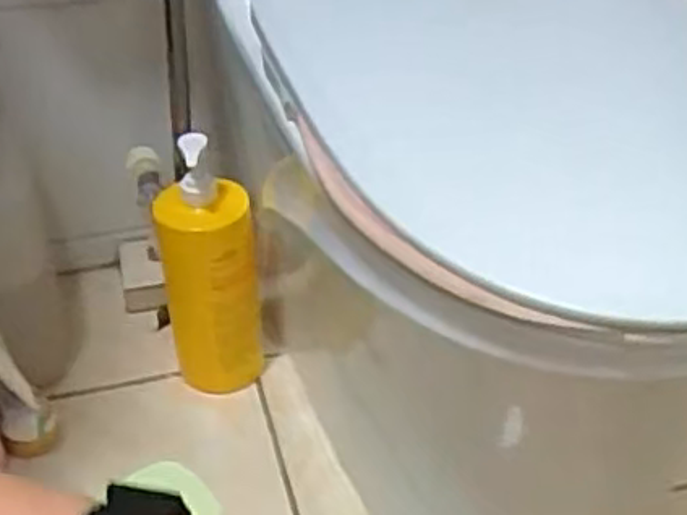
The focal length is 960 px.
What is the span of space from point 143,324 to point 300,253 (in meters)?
0.212

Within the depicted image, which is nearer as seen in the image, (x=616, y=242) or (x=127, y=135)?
(x=616, y=242)

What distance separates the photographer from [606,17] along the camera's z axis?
2.827ft

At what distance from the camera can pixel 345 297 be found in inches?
48.19

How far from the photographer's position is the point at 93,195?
46.70 inches

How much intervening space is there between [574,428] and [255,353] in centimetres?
38.8

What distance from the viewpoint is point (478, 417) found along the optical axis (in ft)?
3.893

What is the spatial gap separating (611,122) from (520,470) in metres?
0.453

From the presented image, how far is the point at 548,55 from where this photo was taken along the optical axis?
900 millimetres

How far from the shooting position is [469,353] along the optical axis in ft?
3.839

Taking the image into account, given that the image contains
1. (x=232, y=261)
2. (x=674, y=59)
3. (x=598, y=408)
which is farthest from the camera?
(x=598, y=408)

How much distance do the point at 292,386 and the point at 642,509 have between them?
427 mm

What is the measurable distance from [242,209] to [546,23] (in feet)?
1.135

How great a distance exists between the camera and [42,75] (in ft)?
3.538

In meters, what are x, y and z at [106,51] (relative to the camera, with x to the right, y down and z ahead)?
(-0.260, -0.227, 1.066)

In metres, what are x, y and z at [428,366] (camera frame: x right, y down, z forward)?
(0.105, 0.135, 1.184)

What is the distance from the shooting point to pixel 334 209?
1.977 ft

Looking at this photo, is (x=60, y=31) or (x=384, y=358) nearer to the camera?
(x=60, y=31)

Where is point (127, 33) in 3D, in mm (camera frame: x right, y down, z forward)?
(-235, -244, 1058)

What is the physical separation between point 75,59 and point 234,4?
0.885 feet

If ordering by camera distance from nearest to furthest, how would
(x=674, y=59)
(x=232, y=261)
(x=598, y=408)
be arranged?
(x=674, y=59) < (x=232, y=261) < (x=598, y=408)

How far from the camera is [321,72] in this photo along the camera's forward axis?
3.053 ft

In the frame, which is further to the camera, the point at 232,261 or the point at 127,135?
the point at 127,135
